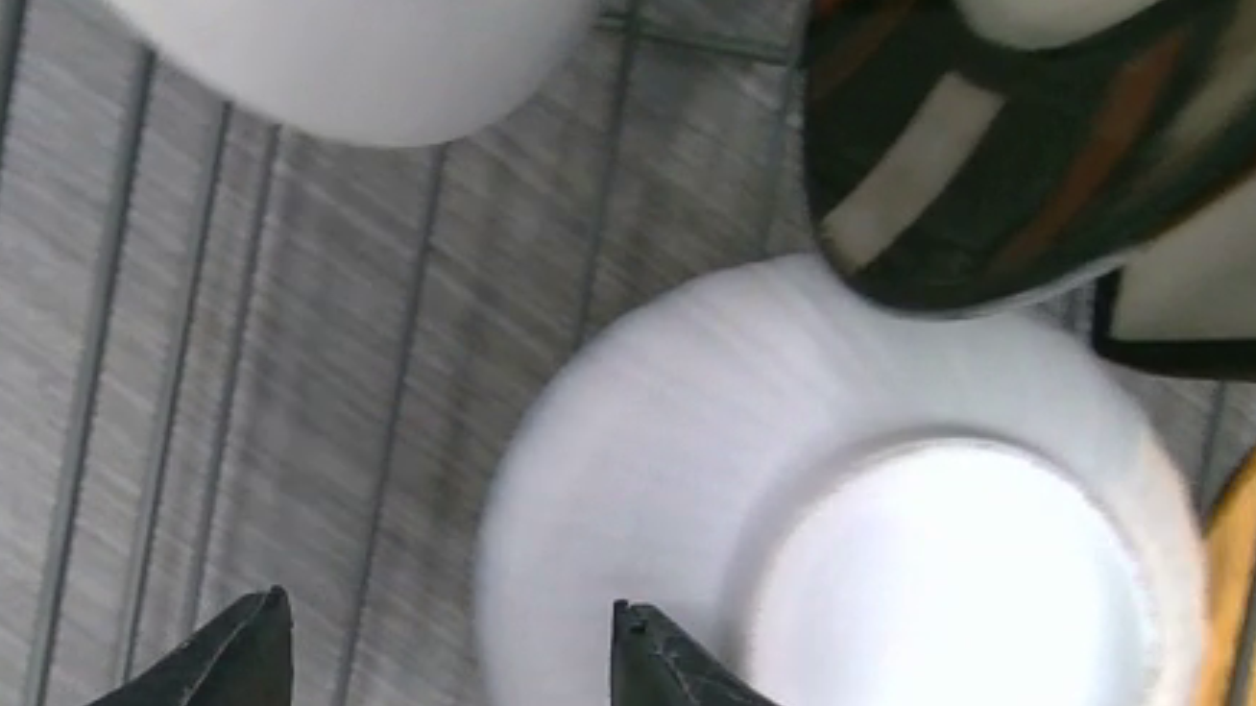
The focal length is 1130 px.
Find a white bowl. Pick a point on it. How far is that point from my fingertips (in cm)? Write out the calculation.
Where the fingertips would meet: at (447, 627), depth ≈ 14.9 cm
White bowl: at (920, 523), depth ≈ 14.3 cm
Ahead = object depth - fingertip depth = 14.3 - 14.9 = -0.6 cm
Right of the fingertips ≈ 6.0 cm
Down from the fingertips ≈ -1.4 cm
Straight-line distance = sqrt(ahead^2 + right^2 + down^2) = sqrt((-0.6)^2 + 6.0^2 + (-1.4)^2) = 6.2 cm
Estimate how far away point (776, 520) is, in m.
0.147
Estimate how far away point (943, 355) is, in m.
0.157
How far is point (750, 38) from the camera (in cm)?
22.2
